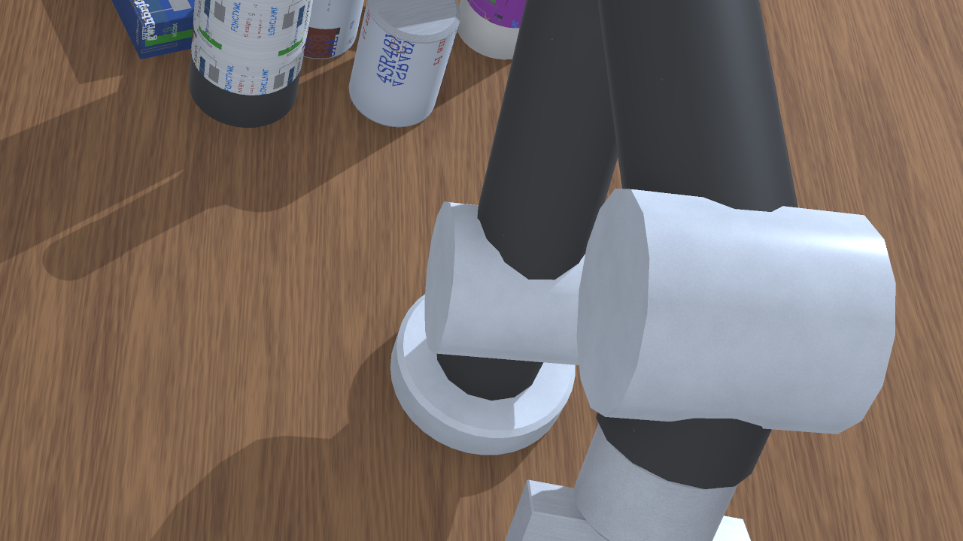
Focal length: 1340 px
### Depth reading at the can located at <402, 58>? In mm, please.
1046 mm.

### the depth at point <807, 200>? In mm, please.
1177 mm.

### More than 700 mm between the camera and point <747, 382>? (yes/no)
No.

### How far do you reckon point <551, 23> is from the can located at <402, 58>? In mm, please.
303 mm.

